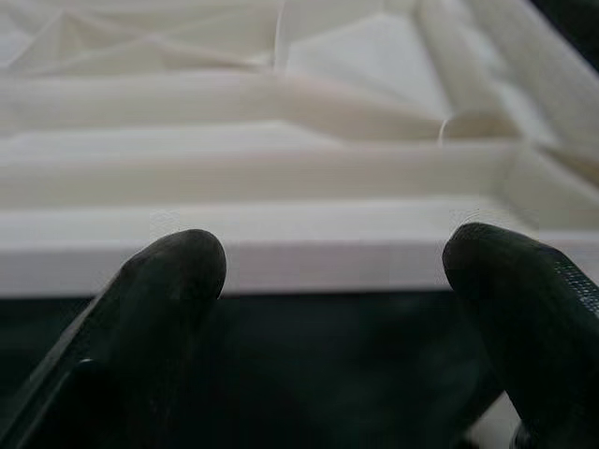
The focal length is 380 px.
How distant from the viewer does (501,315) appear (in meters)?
0.07

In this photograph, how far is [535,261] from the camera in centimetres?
6.9

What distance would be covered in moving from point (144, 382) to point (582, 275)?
0.08 metres

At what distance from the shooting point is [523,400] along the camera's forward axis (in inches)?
2.68

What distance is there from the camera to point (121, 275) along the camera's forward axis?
0.07 m

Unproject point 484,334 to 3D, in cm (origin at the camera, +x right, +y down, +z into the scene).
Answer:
(3.9, 2.4, 8.3)

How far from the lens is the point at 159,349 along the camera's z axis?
2.59 inches

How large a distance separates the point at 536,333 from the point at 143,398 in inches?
2.61

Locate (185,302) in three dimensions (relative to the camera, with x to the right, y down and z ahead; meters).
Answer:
(-0.023, 0.016, 0.076)

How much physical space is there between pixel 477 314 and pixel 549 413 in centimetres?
2.6

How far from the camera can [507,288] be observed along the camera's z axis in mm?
73

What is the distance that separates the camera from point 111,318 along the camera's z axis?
0.06 meters

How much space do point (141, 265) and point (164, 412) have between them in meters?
0.03

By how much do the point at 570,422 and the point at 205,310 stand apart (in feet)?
0.24

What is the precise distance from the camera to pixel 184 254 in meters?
0.08

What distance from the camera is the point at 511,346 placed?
71mm

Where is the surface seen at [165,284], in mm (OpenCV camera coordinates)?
(-26, 11, 70)
